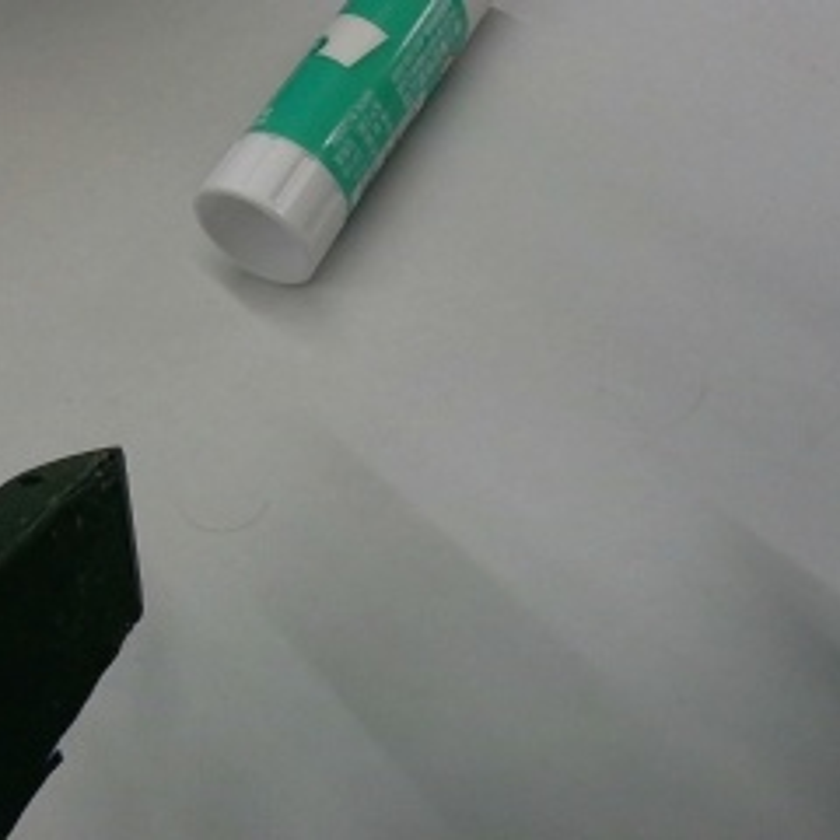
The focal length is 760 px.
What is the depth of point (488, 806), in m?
0.103
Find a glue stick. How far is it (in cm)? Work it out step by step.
Pixel: (292, 176)
Edges: (288, 82), (387, 148)
Size in pixels = sqrt((387 - 288)^2 + (148 - 82)^2) = 119 px
Actual size ≈ 2.2 cm
Depth = focal length * actual size / size in pixels = 760 * 2.2 / 119 = 14.1 cm
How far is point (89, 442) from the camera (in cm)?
13.9
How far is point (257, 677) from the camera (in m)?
0.114
